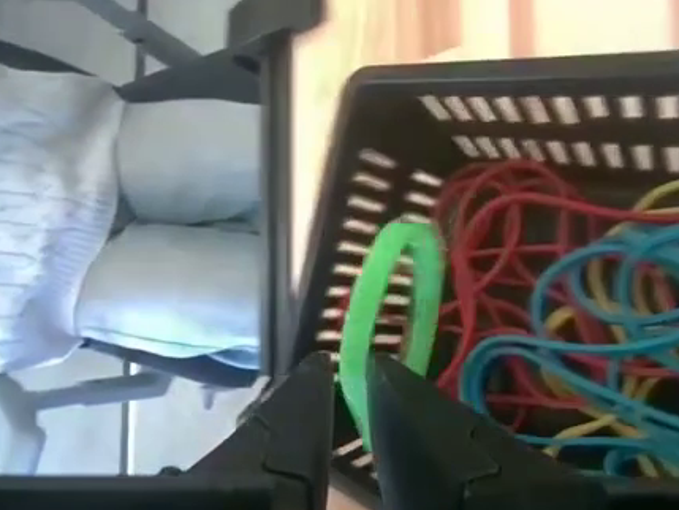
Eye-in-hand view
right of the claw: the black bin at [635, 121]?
Yes
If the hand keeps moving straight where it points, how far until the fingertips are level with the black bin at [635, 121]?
2 centimeters
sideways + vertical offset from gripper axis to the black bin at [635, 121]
Right by 6 centimeters, up by 5 centimeters
